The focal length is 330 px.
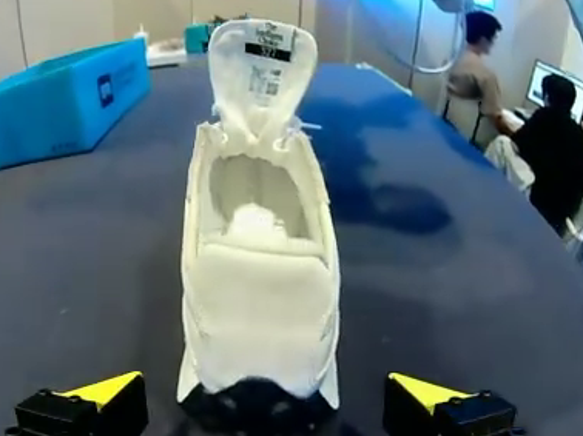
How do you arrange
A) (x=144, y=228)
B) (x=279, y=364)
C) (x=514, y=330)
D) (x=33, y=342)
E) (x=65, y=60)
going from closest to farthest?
(x=279, y=364) < (x=33, y=342) < (x=514, y=330) < (x=144, y=228) < (x=65, y=60)

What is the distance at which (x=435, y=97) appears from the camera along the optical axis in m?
1.973

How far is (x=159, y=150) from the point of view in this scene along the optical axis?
0.418 metres

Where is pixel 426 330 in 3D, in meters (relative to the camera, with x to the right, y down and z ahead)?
(0.099, 0.079, 0.212)

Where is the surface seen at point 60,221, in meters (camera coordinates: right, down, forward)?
(-0.245, -0.003, 0.286)

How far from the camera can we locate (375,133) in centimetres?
50.4

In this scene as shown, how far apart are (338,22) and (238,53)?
2.156 meters

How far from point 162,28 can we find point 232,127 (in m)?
2.562

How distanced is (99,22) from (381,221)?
2835 millimetres

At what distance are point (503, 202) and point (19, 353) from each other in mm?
544

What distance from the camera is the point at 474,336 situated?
8.20 inches

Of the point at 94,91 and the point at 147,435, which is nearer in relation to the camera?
the point at 147,435

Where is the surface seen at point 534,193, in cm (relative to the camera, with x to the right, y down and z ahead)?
(132.4, -17.7, 141.6)

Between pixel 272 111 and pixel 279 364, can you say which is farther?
pixel 272 111

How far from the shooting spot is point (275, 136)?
21.2 cm

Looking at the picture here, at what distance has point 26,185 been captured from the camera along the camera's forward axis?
0.347m

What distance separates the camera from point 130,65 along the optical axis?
56.0 cm

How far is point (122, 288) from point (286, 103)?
182 millimetres

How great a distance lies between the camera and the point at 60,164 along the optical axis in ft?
1.295

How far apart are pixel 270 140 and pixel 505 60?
2.615m

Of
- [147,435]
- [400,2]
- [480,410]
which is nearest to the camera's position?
[480,410]

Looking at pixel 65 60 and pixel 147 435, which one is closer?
pixel 147 435

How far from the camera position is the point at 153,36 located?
214.9 cm
